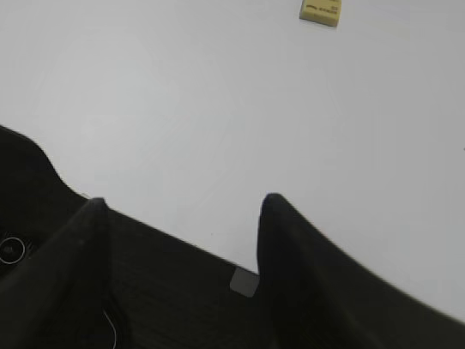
Quick check: fingertips to the eraser located at (319,8), along the approach axis, how far? Answer in cm. No need to be exact.

27 centimetres

Which way is the eraser located at (319,8) from the gripper, left or right?

right

